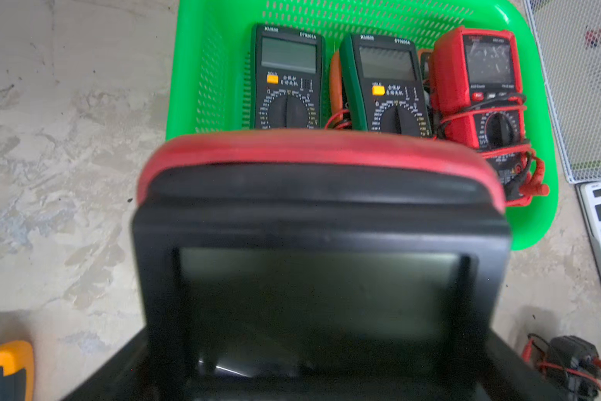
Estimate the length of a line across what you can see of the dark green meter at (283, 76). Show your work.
Real size ~ 7.2 cm
Edges: (255, 76), (321, 77)
Apparent size = sqrt((321 - 255)**2 + (77 - 76)**2) = 66 px
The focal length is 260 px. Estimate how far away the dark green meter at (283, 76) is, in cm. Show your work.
Distance from the camera = focal length * real size / apparent size = 260 * 7.2 / 66 = 28.4 cm
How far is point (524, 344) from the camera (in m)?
0.34
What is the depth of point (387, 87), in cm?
25.4
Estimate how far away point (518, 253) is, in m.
0.36
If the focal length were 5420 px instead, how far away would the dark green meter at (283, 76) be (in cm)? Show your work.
Distance from the camera = focal length * real size / apparent size = 5420 * 7.2 / 66 = 591.3 cm
